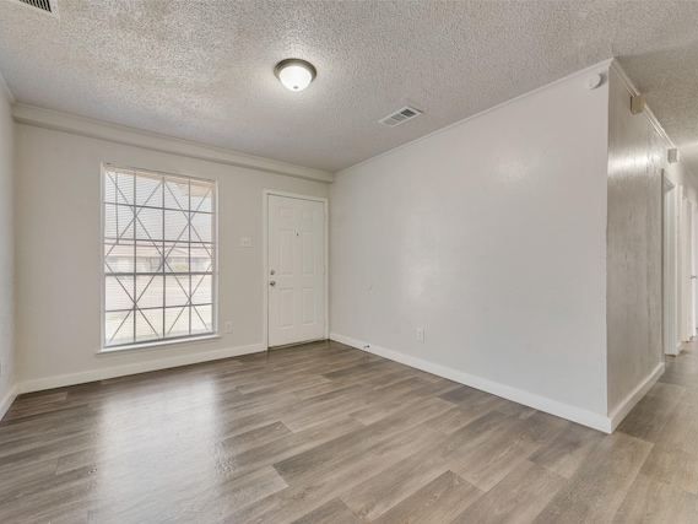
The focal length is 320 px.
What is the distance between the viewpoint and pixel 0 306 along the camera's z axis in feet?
7.38

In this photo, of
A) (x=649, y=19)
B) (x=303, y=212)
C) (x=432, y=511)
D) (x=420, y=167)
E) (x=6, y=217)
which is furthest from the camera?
(x=303, y=212)

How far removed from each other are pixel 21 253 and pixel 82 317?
0.74m

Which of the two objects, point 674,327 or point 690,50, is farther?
point 674,327

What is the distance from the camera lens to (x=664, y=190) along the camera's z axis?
3.60 metres

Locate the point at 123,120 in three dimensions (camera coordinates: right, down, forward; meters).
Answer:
(-2.15, -1.34, 2.92)

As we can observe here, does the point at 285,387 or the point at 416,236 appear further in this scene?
the point at 416,236

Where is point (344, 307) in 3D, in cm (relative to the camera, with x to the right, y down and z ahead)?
(-8, 65, 458)

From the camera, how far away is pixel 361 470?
178 cm

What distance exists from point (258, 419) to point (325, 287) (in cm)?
265

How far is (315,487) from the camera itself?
1633 mm

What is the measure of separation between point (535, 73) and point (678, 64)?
91cm

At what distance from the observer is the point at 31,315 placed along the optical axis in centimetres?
270

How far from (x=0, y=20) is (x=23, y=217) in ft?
5.43

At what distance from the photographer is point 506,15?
5.85 feet

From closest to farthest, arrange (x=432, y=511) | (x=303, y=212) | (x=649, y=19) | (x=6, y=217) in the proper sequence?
(x=432, y=511) < (x=649, y=19) < (x=6, y=217) < (x=303, y=212)

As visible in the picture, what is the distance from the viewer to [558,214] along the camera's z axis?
2.48 meters

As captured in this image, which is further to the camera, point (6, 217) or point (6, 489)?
point (6, 217)

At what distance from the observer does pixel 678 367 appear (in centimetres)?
364

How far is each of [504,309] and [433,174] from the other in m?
1.50

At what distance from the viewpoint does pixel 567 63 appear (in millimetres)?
2228

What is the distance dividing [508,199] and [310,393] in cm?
238

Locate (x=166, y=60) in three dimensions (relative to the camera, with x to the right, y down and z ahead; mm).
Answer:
(-1231, -1350, 2076)
